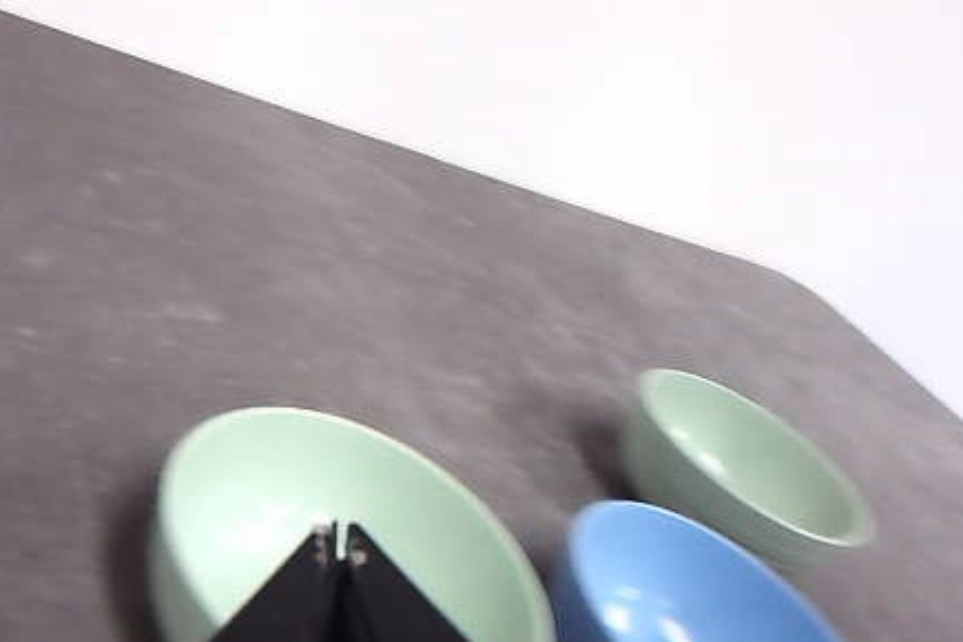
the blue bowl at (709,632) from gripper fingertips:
36.5 cm.
